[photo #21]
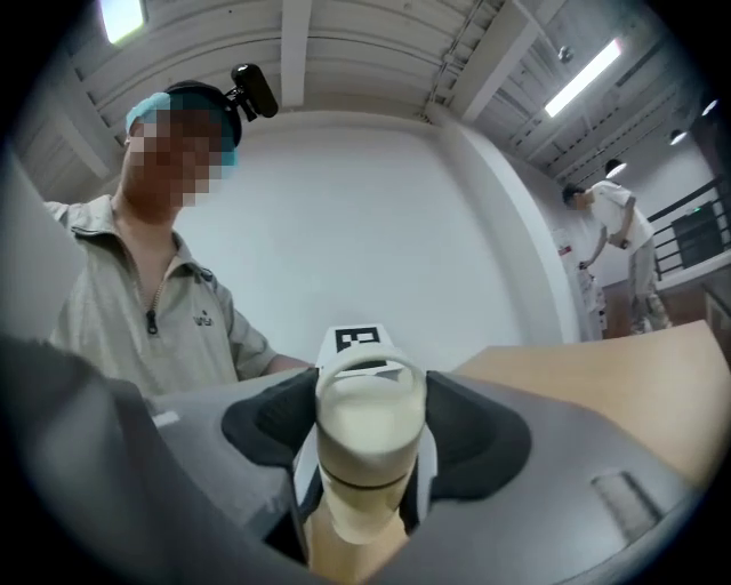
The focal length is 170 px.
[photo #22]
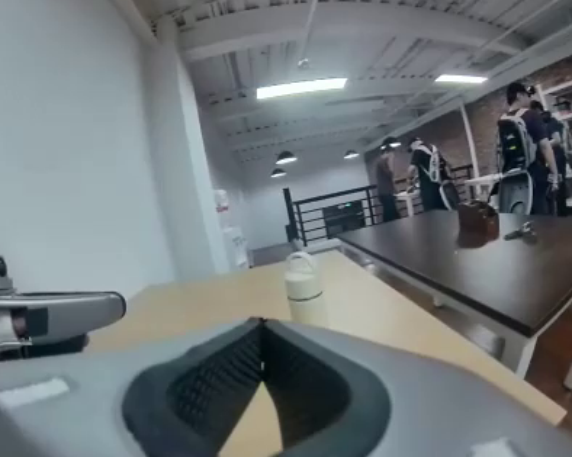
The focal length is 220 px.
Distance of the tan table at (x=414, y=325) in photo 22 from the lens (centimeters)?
approximately 42.1 cm
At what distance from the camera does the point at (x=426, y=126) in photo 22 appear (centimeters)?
approximately 452.7 cm
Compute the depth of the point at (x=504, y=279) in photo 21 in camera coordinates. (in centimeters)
approximately 104.4 cm
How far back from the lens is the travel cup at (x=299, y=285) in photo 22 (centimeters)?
approximately 32.7 cm
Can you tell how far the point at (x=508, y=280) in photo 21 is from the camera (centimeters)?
approximately 105.0 cm
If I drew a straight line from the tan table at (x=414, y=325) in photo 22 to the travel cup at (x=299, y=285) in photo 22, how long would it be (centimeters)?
approximately 29.4 cm
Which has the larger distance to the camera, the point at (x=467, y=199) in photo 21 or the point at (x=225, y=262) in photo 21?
the point at (x=467, y=199) in photo 21
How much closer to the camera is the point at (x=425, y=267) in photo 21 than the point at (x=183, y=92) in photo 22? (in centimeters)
56.3 cm
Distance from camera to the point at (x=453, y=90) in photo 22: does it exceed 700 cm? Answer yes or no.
no
